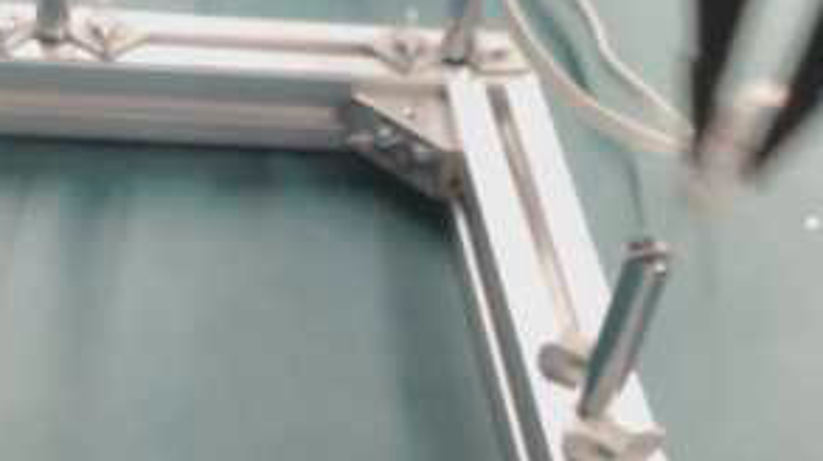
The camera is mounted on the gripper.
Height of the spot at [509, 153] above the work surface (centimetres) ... 2.0
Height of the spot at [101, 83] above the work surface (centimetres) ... 2.0
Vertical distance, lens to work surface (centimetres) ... 33.9
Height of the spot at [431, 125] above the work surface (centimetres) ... 2.2
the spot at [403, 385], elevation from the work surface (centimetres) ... 0.0
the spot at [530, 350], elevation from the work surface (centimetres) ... 2.8
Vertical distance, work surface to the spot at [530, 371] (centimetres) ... 2.8
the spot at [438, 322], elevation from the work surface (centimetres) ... 0.0
